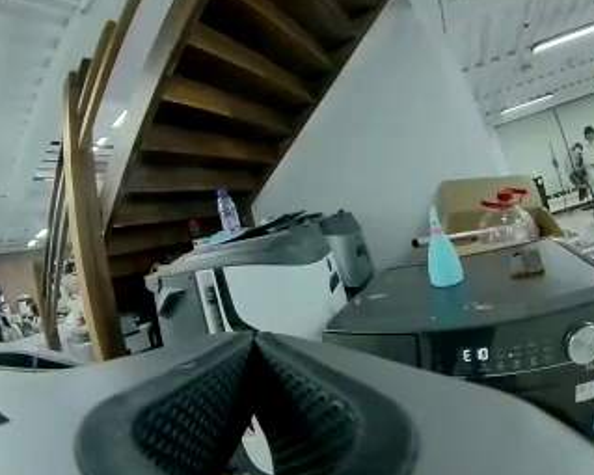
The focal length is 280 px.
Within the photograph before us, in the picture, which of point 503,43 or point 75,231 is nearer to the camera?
point 75,231

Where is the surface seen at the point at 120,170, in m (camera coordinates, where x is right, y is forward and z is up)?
(-0.884, 1.206, 0.316)

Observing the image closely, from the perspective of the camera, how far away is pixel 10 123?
65.51 inches

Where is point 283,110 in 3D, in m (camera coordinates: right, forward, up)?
(-0.084, 1.947, 0.940)

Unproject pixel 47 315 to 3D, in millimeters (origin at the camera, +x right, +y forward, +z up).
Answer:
(-2755, 2458, -1005)

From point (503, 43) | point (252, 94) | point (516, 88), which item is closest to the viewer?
point (252, 94)

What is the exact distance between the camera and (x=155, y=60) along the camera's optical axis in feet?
3.134

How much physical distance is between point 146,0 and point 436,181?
202.7 cm

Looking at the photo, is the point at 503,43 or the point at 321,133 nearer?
the point at 321,133

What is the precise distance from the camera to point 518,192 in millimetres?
1055

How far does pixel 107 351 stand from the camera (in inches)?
52.73

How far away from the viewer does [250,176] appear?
2.247 meters

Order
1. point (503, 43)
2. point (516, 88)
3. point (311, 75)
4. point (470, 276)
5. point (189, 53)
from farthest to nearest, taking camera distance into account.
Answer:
1. point (516, 88)
2. point (503, 43)
3. point (311, 75)
4. point (189, 53)
5. point (470, 276)

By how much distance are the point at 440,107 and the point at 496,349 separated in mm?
1740

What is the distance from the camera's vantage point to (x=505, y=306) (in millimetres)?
474

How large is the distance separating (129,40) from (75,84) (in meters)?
0.522

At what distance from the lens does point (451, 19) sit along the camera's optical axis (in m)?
1.910

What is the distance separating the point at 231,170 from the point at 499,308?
1.933 metres

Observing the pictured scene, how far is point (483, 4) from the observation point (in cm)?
177.8

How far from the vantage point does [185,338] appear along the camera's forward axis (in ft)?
3.160

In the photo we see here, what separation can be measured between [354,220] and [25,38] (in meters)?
2.489

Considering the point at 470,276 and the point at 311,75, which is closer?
the point at 470,276

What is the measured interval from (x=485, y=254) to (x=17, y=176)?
444.9cm
